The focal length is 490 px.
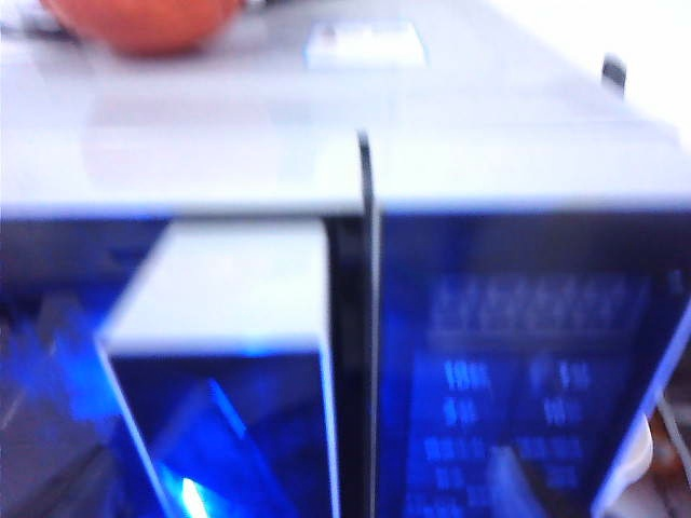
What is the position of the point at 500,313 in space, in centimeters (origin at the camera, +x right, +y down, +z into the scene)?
(3.5, 1.3, 11.5)

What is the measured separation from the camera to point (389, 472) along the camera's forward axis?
0.494ft

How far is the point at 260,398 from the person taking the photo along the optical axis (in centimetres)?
8.3

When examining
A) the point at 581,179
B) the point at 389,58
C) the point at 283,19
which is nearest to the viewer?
the point at 581,179

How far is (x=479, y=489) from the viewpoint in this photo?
0.510ft

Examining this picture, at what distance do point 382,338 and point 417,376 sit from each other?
0.054 ft

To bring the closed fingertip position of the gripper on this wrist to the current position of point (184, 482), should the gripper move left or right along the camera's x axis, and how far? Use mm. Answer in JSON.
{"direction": "left", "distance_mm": 24}

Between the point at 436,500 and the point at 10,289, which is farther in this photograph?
the point at 436,500

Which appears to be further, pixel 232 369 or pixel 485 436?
pixel 485 436

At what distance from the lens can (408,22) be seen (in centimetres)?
22.6

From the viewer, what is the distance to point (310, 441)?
0.295ft

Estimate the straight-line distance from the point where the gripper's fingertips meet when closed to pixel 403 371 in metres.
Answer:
0.04

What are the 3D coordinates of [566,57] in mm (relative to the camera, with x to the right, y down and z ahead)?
(75, -70, 172)

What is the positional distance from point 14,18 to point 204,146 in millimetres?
155

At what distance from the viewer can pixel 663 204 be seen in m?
0.10

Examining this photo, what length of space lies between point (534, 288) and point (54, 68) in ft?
0.55

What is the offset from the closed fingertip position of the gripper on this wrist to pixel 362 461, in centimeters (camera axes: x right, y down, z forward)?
(1.2, 2.3, 5.0)

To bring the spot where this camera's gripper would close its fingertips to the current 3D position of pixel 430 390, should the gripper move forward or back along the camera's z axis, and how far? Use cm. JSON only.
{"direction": "forward", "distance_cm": 3.4}

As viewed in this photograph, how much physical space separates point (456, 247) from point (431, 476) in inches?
3.31

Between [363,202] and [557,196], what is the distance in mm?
39

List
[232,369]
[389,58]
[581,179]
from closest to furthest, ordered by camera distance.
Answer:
1. [232,369]
2. [581,179]
3. [389,58]

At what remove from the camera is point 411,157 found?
0.11 metres

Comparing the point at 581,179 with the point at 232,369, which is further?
the point at 581,179

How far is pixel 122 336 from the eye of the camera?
0.08 metres

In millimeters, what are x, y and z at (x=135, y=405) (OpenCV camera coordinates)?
(-36, 25, 83)

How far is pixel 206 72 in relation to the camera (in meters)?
0.16
